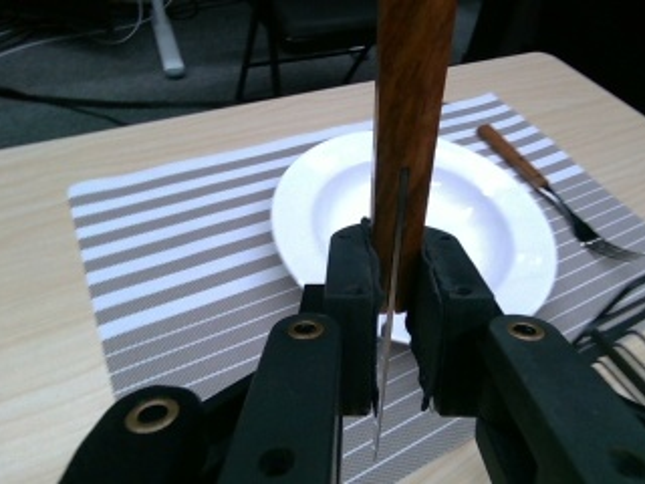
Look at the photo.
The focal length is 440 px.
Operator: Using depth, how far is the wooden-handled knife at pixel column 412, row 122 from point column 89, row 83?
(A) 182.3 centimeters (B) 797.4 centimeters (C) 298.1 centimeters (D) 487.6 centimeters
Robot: (A)
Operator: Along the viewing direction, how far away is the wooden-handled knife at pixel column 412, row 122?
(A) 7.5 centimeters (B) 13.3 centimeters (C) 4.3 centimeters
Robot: (A)
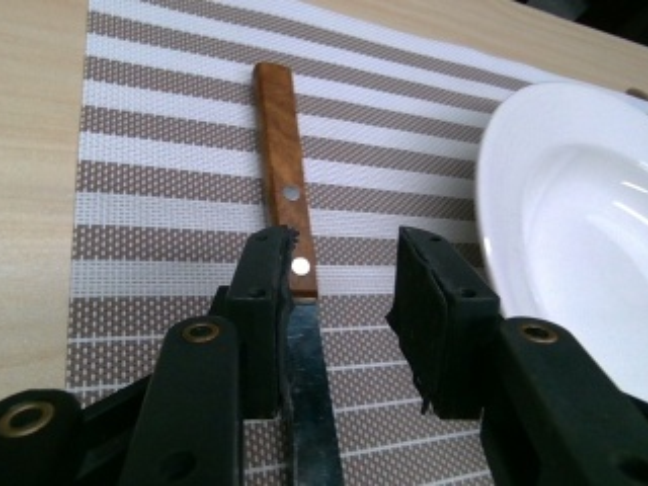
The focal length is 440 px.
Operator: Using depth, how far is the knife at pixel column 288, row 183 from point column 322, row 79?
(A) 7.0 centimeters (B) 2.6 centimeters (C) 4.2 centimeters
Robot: (A)
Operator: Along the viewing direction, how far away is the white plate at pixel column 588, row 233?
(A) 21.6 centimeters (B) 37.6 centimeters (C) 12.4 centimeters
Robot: (A)
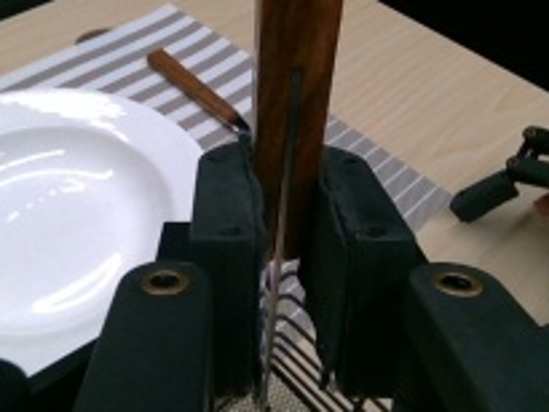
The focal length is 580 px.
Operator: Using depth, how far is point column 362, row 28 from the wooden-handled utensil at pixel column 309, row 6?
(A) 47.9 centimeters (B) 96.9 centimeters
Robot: (A)
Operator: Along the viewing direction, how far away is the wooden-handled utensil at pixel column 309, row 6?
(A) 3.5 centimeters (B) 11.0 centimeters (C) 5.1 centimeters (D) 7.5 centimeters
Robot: (D)
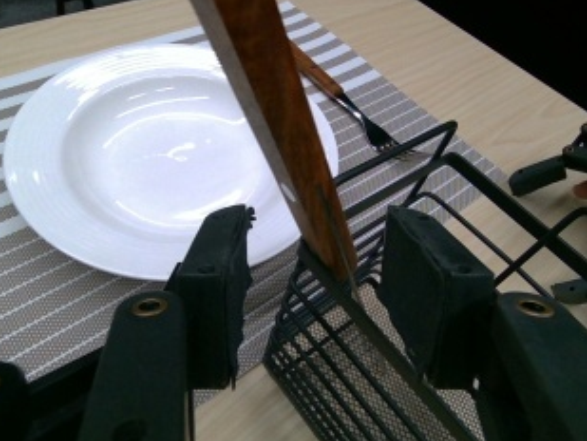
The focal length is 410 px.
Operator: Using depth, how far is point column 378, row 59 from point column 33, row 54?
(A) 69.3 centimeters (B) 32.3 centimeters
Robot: (B)
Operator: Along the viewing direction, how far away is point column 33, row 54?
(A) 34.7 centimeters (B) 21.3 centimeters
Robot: (A)
